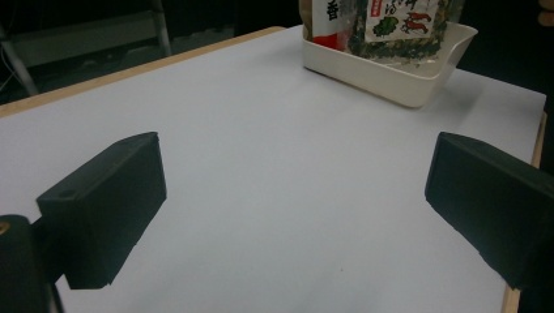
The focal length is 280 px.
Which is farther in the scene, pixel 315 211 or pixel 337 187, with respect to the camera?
pixel 337 187

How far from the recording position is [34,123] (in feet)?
1.083

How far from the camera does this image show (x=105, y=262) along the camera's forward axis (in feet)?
0.205

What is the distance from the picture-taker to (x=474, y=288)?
0.210m

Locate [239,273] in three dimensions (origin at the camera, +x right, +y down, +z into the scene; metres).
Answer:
(-0.027, 0.085, 0.207)

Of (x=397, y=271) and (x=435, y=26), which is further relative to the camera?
(x=435, y=26)

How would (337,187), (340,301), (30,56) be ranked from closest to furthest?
(340,301) → (337,187) → (30,56)

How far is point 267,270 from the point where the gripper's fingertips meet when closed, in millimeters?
136

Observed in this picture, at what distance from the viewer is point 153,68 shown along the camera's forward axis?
47.4 cm

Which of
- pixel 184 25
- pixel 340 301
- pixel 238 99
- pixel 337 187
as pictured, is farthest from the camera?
pixel 184 25

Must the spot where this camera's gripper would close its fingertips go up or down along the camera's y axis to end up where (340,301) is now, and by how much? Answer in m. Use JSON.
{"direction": "down", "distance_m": 0.106}

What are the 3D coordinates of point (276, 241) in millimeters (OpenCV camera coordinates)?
(-1, 69, 229)

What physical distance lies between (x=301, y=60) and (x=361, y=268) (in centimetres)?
41.0

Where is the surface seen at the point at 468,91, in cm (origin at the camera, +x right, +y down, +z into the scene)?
(31.7, -10.8, 46.6)

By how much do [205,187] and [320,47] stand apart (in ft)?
0.973

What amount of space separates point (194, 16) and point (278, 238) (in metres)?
2.581

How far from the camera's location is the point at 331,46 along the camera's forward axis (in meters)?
0.450

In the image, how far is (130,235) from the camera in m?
0.073

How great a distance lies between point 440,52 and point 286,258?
42.3 centimetres

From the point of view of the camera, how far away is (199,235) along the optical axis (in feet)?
0.750

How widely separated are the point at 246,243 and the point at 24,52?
5.486 feet

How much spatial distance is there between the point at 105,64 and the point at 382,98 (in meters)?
2.073

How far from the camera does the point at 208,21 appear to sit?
8.192ft

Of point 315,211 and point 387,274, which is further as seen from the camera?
point 315,211

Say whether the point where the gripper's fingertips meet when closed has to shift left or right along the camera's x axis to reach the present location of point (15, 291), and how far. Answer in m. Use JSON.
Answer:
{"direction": "left", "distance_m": 0.046}

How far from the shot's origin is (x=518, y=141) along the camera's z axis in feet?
1.190

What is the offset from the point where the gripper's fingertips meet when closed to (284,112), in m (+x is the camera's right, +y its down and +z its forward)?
(0.005, -0.054, 0.273)
